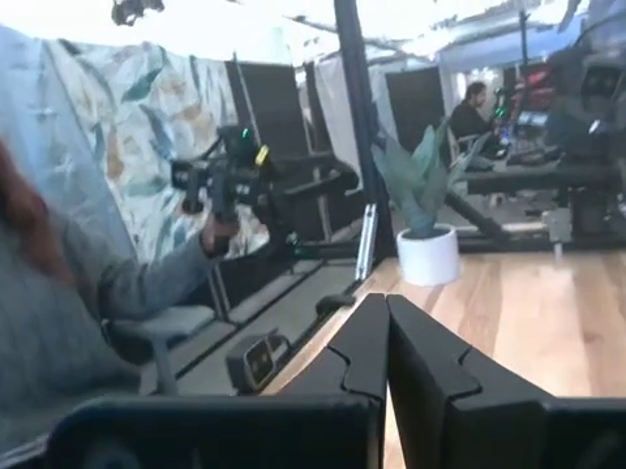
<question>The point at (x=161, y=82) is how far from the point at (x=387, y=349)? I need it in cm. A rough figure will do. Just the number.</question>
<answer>263</answer>
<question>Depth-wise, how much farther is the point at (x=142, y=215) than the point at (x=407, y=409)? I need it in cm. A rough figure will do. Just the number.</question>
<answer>213</answer>
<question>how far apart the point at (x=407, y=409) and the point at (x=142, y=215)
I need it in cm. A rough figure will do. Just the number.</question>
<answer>230</answer>
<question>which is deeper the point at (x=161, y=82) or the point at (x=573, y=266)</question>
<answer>point at (x=161, y=82)</answer>
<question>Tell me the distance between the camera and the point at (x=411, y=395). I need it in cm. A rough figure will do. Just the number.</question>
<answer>8</answer>
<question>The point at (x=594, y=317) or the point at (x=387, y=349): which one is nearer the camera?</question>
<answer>point at (x=387, y=349)</answer>
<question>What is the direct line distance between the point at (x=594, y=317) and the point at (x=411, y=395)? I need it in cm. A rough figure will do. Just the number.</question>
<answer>49</answer>
